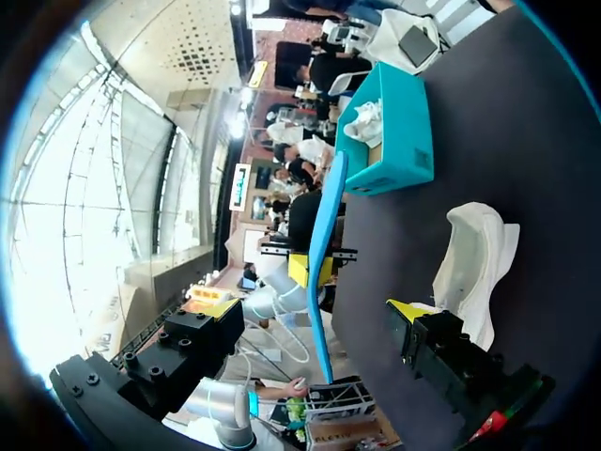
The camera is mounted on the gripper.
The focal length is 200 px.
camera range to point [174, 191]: 4.65 meters.
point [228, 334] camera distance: 0.09 meters.
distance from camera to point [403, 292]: 0.44 meters.
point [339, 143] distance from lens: 0.69 meters.
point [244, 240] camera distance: 6.42 meters.
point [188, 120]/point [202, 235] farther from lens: Point [202, 235].
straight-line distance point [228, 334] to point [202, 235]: 7.04 meters.
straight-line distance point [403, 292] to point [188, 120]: 6.47 meters.
